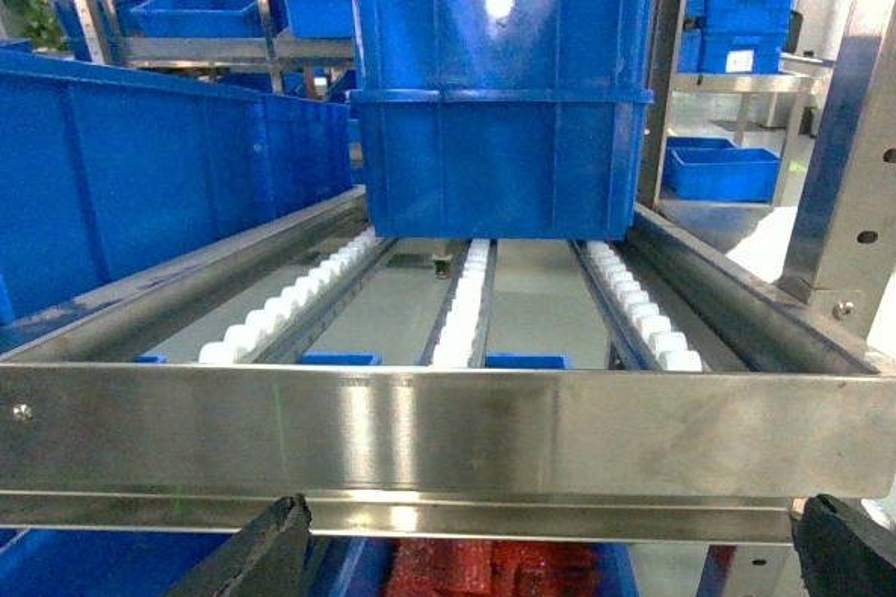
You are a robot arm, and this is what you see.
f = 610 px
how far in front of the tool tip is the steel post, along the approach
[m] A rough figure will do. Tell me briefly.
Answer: Roughly 0.29 m.
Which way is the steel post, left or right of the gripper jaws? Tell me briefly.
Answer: Right!
